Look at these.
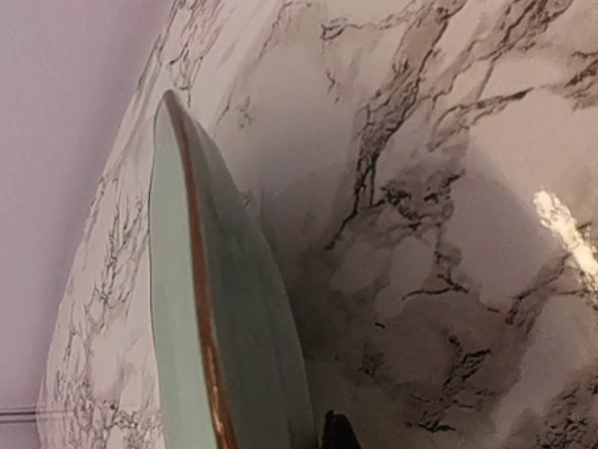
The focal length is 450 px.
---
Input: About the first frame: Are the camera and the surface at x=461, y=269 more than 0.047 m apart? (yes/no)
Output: yes
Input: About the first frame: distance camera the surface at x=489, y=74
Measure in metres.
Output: around 0.110 m
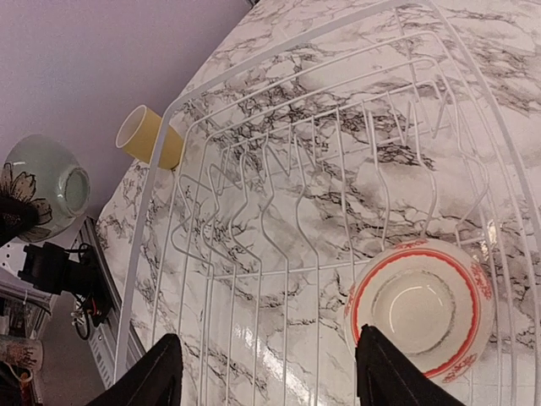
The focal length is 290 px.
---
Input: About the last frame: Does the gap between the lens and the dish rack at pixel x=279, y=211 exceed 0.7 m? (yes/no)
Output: no
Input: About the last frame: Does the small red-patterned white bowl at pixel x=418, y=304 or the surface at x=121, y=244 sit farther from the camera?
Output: the surface at x=121, y=244
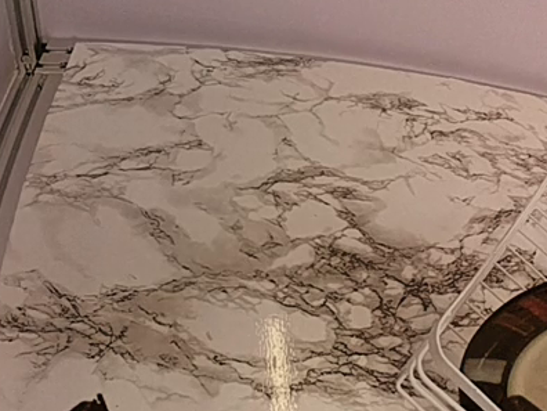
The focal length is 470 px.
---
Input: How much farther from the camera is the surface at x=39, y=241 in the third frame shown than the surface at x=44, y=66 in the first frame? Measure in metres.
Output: 0.051 m
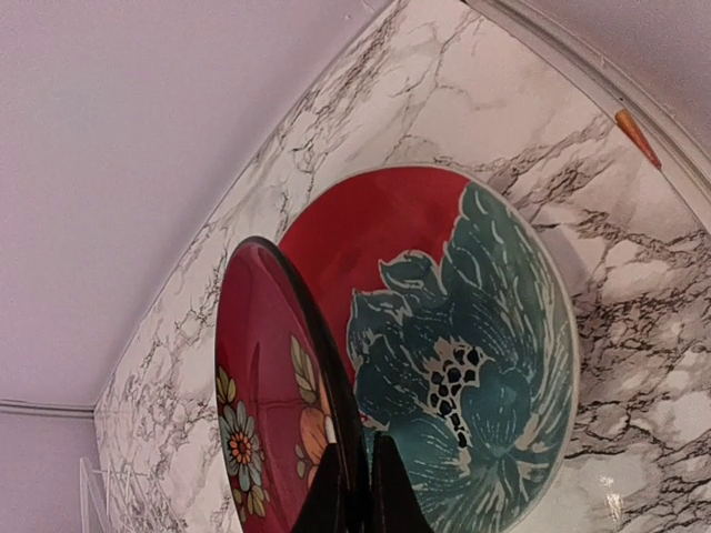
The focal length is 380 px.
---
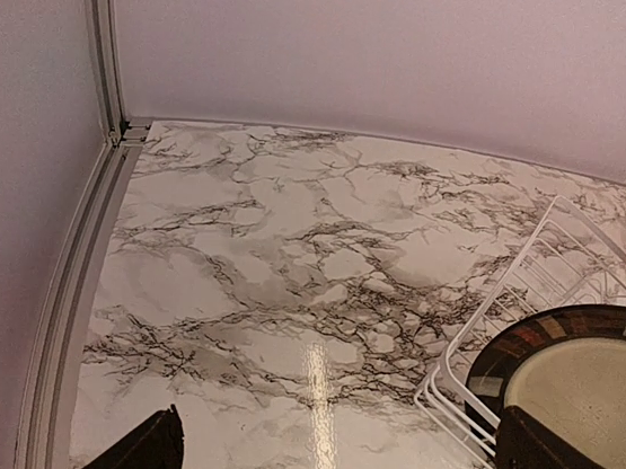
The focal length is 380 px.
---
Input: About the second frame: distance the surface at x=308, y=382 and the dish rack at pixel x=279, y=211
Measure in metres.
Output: around 0.180 m
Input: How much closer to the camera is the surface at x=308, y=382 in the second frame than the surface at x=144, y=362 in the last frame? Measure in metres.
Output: 0.086 m
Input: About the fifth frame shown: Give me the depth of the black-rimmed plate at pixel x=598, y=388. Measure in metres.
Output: around 0.202 m
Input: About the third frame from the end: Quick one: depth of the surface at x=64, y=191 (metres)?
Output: around 0.387 m
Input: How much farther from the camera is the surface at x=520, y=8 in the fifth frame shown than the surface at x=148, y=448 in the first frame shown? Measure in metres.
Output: 0.142 m
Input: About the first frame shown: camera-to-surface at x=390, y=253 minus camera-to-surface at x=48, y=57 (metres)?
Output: around -0.165 m
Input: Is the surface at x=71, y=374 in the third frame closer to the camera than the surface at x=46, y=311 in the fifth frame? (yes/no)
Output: yes
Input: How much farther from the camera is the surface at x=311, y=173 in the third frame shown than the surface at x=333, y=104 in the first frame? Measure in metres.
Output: 0.292 m
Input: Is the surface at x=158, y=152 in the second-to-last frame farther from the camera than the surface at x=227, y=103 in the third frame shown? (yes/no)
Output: no
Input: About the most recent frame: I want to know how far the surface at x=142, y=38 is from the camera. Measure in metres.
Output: around 0.443 m
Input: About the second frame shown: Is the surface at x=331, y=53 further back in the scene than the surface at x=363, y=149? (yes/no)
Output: yes
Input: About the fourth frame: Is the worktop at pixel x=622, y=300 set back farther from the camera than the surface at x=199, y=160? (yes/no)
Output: no
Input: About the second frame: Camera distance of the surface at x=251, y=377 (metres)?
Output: around 0.255 m
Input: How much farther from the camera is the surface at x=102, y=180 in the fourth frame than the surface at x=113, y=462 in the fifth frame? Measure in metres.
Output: 0.285 m
